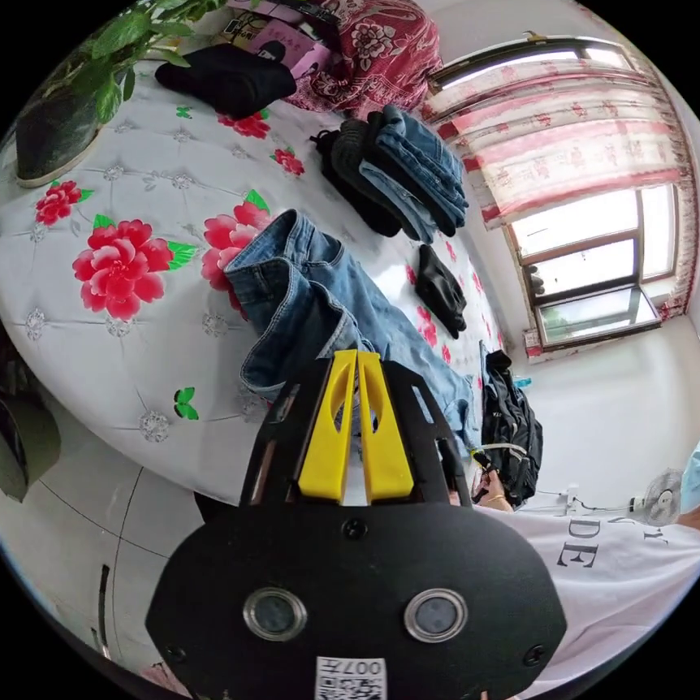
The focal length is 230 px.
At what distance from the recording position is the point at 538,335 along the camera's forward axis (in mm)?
2090

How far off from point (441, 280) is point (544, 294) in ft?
8.16

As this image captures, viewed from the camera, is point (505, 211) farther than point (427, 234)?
Yes

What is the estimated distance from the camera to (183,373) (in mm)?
234

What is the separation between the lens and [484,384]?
3.947ft

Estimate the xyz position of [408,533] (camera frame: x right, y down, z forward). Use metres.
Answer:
(0.014, 0.046, 0.044)

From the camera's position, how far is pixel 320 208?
1.540 ft

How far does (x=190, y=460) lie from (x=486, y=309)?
2.21 m

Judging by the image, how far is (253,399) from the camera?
29.5 centimetres

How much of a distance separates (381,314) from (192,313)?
0.41 metres

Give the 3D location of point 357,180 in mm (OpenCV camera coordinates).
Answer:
(15, -415, 470)

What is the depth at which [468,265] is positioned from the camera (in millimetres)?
1597

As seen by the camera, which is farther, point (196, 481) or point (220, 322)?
point (220, 322)

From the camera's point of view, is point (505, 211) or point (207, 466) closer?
point (207, 466)

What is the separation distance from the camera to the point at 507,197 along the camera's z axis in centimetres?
131.8

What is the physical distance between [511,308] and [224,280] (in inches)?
109.64

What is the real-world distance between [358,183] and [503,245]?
1.91 meters

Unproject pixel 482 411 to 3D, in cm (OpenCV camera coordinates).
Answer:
(75.5, 35.0, 113.9)

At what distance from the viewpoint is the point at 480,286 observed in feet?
5.88

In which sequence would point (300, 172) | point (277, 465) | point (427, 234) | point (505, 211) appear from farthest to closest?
point (505, 211)
point (427, 234)
point (300, 172)
point (277, 465)

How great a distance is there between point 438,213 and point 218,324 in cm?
57.8

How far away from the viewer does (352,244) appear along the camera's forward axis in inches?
21.02

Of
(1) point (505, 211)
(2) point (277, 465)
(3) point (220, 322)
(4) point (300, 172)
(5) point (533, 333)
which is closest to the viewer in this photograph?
(2) point (277, 465)
